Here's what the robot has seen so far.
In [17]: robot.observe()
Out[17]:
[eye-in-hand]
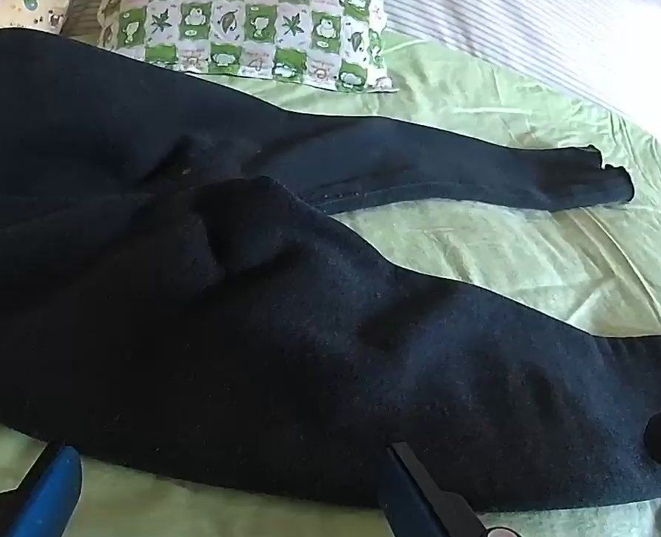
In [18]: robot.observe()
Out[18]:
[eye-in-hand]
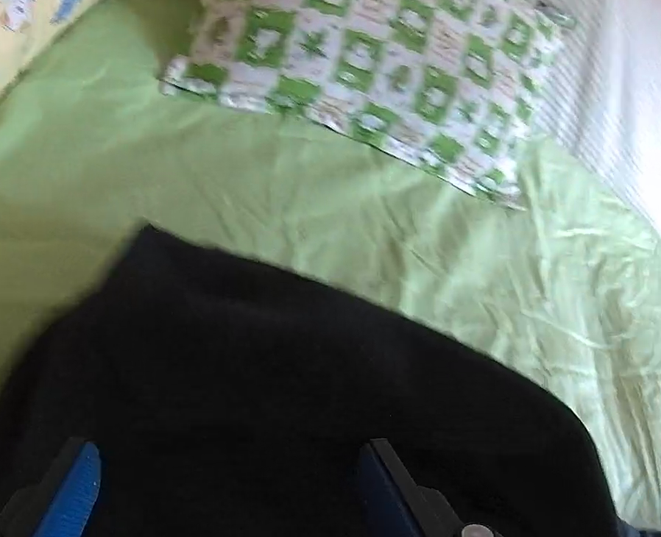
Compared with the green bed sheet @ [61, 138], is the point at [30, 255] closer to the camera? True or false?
true
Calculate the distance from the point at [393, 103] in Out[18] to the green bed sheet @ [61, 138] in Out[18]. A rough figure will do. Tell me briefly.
The distance is about 251 millimeters.
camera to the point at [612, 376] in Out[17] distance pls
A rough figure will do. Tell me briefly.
The depth is 234 millimeters.
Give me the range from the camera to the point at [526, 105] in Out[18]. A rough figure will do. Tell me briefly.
About 399 millimeters from the camera.
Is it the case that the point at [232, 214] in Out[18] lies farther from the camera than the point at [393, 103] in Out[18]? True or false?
false
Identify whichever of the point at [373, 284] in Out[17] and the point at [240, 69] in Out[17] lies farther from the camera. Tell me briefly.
It's the point at [240, 69] in Out[17].
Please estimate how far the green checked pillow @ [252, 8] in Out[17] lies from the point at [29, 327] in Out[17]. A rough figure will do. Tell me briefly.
I'd say 425 millimeters.
